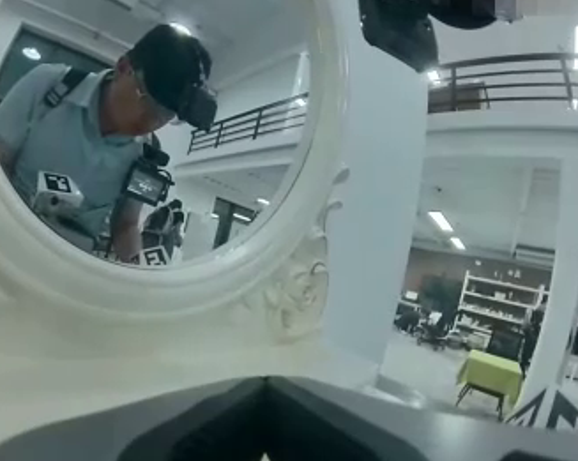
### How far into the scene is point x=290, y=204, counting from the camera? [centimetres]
Along the camera's viewing axis, point x=290, y=204 is 39.3 centimetres out.

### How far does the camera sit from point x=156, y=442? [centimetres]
Point x=156, y=442 lies at roughly 5.0 centimetres from the camera.

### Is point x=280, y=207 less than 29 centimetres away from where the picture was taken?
Nope

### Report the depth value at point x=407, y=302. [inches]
Along the camera's viewing axis, point x=407, y=302 is 184.8 inches out.

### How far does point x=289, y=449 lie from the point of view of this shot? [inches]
The range from the camera to point x=289, y=449 is 3.1 inches.

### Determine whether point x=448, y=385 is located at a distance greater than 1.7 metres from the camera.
Yep

